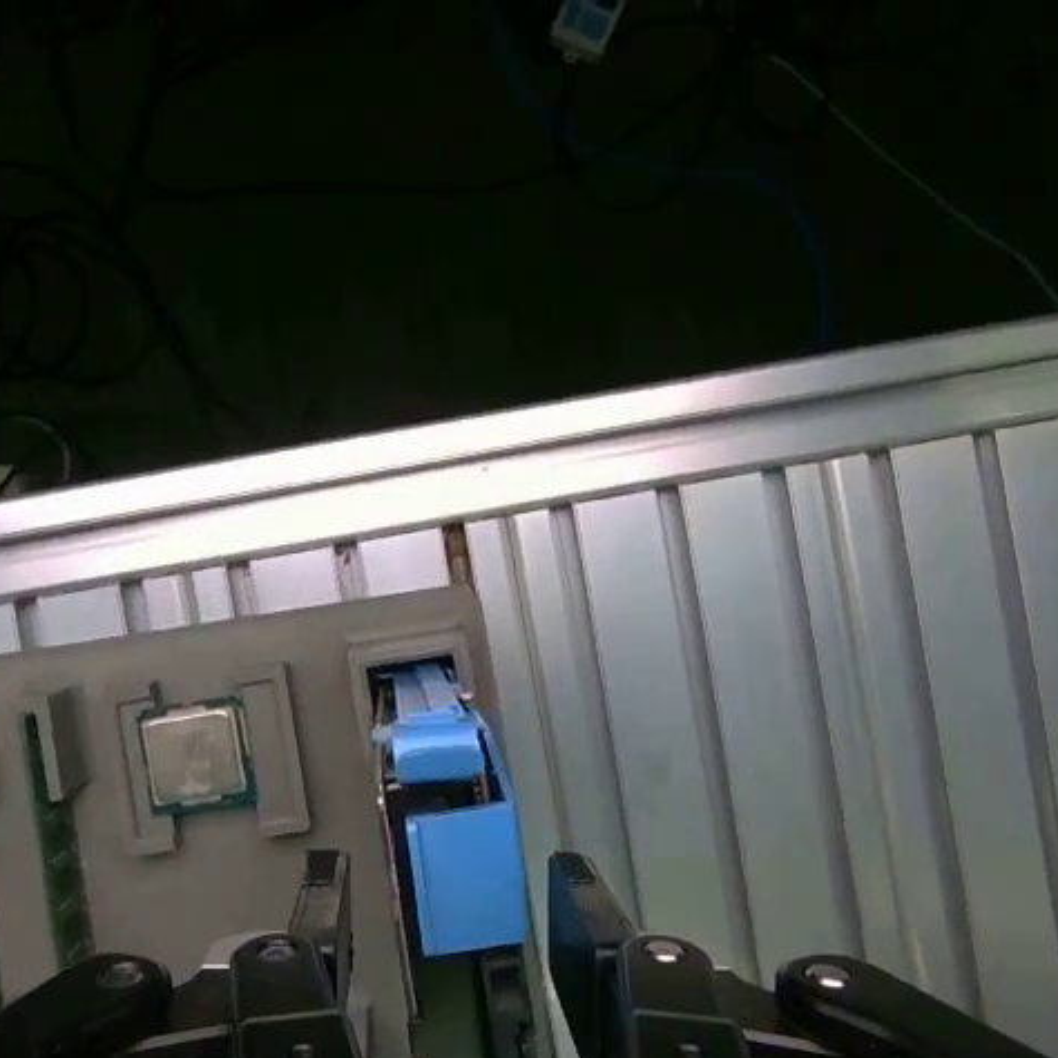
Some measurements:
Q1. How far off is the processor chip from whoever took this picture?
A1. 0.302 metres

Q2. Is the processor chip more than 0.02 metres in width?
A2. yes

